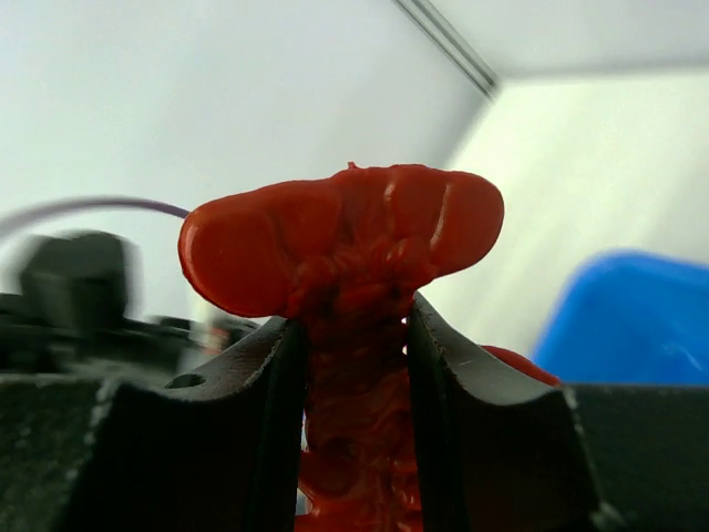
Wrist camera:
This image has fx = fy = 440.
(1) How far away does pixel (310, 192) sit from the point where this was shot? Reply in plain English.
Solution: It's about 10.3cm away.
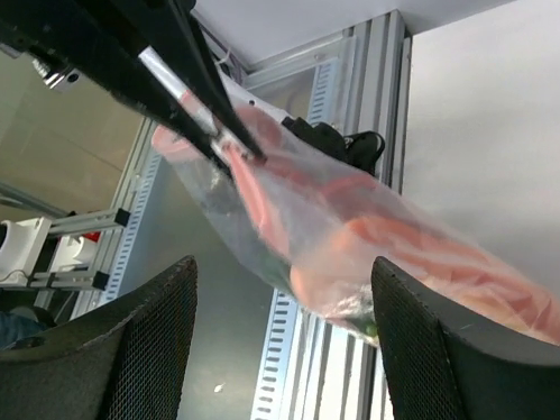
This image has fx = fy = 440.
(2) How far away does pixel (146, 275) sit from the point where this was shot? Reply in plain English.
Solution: It's about 70.3cm away.
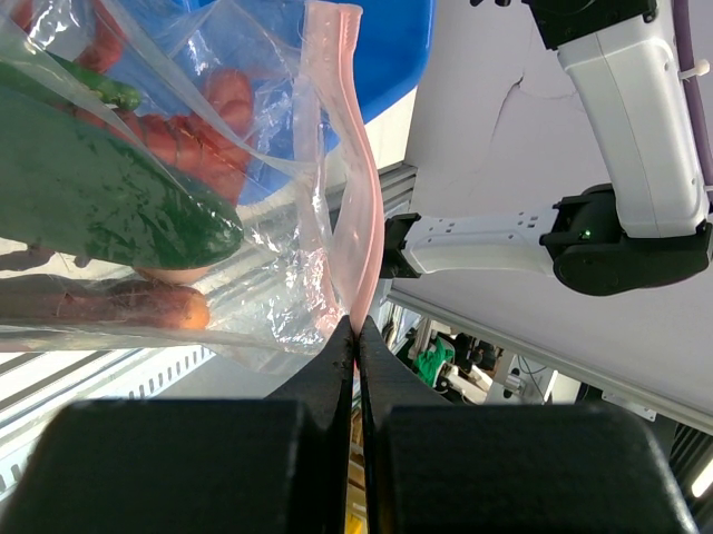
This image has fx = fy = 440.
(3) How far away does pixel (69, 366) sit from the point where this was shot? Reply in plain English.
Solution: It's about 34.4cm away.
